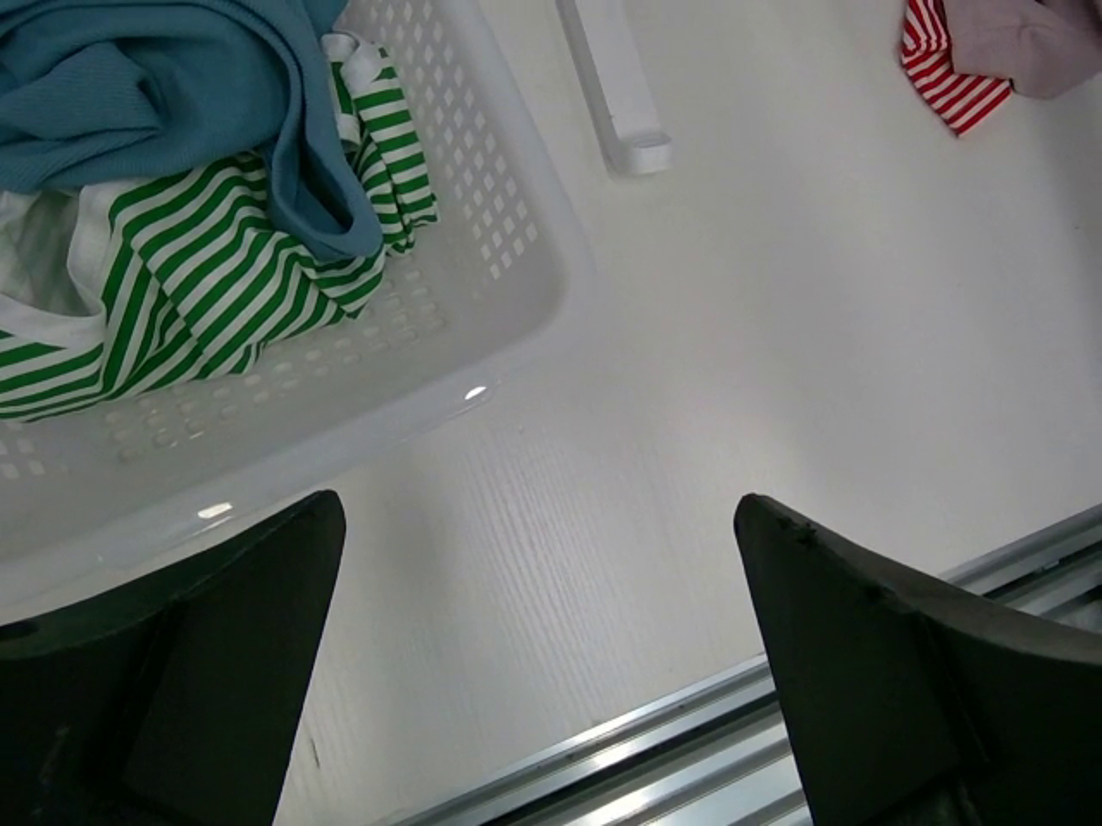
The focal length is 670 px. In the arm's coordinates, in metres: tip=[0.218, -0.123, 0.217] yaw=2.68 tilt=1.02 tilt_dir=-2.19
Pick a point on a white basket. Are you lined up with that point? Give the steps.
White basket: pixel (109, 486)
Spot straight below the gripper: (450, 508)
Gap right in the image ≈ -0.159 m
Gap up in the image ≈ 0.007 m
Image right, in the arm's axes = (cos(yaw), sin(yaw)) = (cos(2.68), sin(2.68)) = (-0.895, 0.445)
Image up, in the arm's axes = (-sin(yaw), cos(yaw)) = (-0.445, -0.895)
Move = gap right × image right + gap up × image up = -0.159 × (-0.895, 0.445) + 0.007 × (-0.445, -0.895) = (0.139, -0.077) m
Target = tip + move = (0.218, -0.123) + (0.139, -0.077) = (0.357, -0.200) m
Length of the move = √(0.139² + (-0.077)²) = 0.159 m
Lined up (within 0.02 m)? 0.159 ≥ 0.02, so no
